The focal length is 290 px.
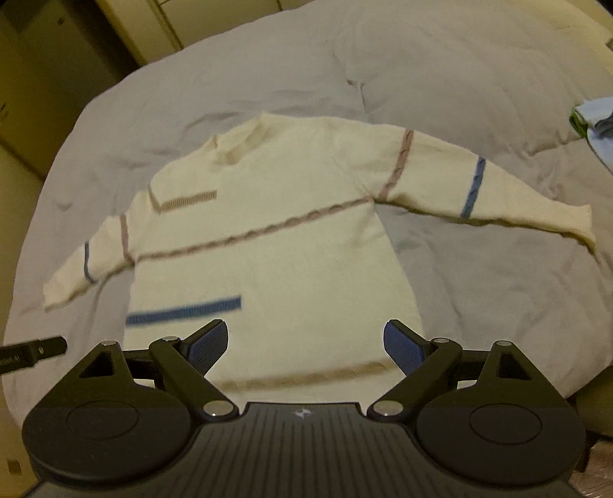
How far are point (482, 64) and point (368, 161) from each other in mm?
358

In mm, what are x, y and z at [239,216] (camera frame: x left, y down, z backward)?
(107, -79, -445)

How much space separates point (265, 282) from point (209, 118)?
420 mm

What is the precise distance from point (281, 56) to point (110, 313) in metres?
0.708

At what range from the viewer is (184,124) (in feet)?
1.868

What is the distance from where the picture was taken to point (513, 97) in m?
0.384

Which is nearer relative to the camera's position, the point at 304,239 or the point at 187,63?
the point at 304,239

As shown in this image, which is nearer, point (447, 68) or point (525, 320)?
point (525, 320)

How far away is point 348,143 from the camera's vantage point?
17.59 inches

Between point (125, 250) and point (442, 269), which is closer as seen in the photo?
point (442, 269)

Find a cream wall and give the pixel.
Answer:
(153, 23)

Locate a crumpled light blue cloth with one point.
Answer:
(597, 122)

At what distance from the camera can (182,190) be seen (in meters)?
0.496

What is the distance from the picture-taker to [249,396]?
32.3cm

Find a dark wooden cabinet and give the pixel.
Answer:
(46, 77)

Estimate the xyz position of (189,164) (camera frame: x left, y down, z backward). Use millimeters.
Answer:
(234, -203, -517)

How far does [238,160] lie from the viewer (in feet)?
1.607

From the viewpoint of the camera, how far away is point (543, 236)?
32.4 centimetres

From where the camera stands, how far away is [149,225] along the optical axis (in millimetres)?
486

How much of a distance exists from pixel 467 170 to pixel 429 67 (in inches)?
9.94
